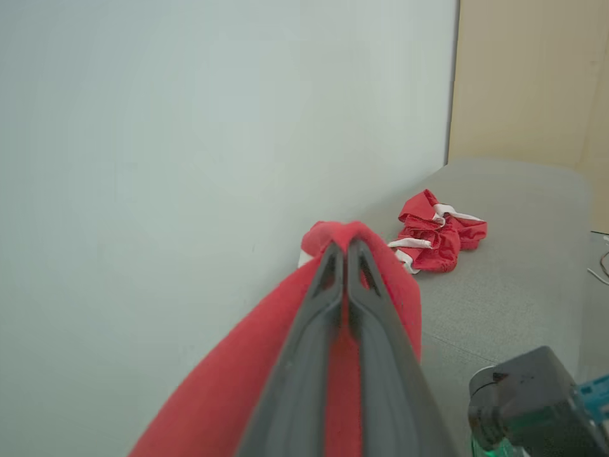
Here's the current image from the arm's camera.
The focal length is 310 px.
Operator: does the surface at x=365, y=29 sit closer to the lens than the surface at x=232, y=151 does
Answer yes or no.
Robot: No.
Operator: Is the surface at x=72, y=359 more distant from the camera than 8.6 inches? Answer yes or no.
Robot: Yes.
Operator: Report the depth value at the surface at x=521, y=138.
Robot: The surface at x=521, y=138 sits 49.0 inches from the camera.
